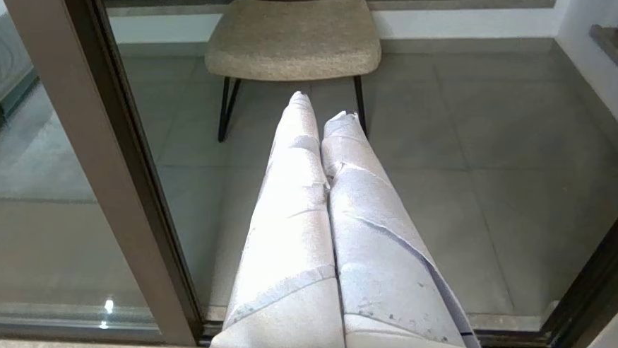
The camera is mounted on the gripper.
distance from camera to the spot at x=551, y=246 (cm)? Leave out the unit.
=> 143.1
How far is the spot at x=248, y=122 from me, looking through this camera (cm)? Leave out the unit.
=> 186.8
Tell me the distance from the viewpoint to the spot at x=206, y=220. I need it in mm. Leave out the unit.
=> 1539
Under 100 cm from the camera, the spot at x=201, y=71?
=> No.
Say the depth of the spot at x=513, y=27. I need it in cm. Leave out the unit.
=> 207.4
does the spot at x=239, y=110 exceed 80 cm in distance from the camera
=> Yes.
